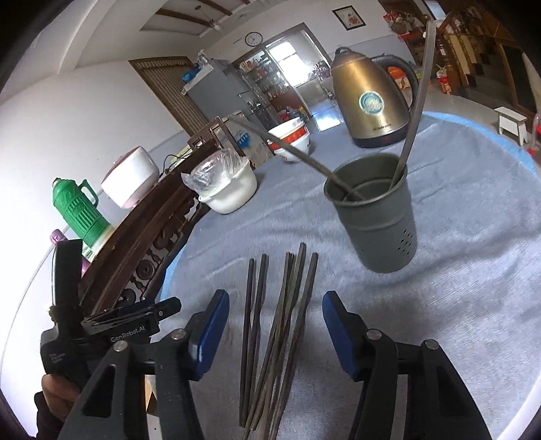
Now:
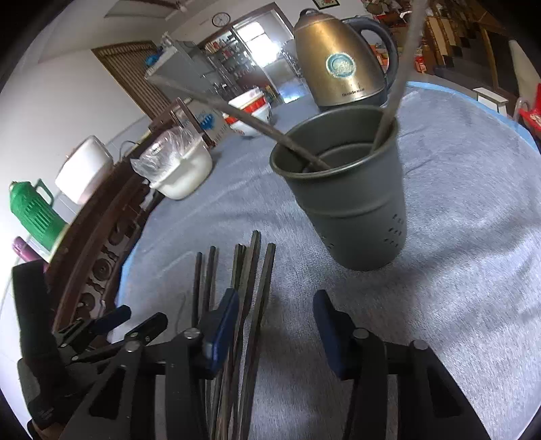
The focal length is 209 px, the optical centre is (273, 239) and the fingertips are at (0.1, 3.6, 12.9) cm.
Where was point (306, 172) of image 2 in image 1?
[346, 200]
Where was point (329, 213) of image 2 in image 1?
[361, 228]
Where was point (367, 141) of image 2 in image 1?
[388, 178]
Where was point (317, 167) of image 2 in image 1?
[353, 196]
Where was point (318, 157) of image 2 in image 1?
[354, 189]
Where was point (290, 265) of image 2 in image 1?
[329, 268]
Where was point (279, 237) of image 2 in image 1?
[321, 248]
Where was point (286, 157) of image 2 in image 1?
[333, 189]
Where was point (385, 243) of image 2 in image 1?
[398, 251]
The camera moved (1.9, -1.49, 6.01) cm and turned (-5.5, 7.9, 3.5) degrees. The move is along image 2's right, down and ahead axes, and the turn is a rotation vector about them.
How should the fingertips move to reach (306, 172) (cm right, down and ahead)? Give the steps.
In image 1: (346, 200)
Lens distortion: small
Corrected for the turn = (346, 200) rotated by (5.5, -7.9, -3.5) degrees = (313, 177)
Parallax in x = 313 − 306 = 7 px, too small to triangulate
Depth ≈ 14.9 cm
Right of the camera ≈ 2.4 cm
Down from the camera ≈ -5.0 cm
From the fingertips = (right, down, depth) − fingertips = (2.4, -5.0, 14.9) − (0.1, 3.6, 12.9) = (2.3, -8.6, 2.0) cm
Is that point where the fingertips would close? no
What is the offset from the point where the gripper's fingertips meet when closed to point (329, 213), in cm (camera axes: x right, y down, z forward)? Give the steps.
In image 1: (361, 228)
Lens distortion: small
Corrected for the turn = (361, 228) rotated by (5.5, -7.9, -3.5) degrees = (328, 204)
Parallax in y = 204 − 213 = -9 px, too small to triangulate
Depth ≈ 11.1 cm
Right of the camera = (x − centre x) × depth ÷ focal length = (329 − 273) × 11.1 ÷ 209 = 3.0 cm
Down from the camera = (y − centre y) × depth ÷ focal length = (213 − 239) × 11.1 ÷ 209 = -1.4 cm
From the fingertips = (right, down, depth) − fingertips = (3.0, -1.4, 11.1) − (0.1, 3.6, 12.9) = (2.9, -5.0, -1.8) cm
Is that point where the fingertips would close? no
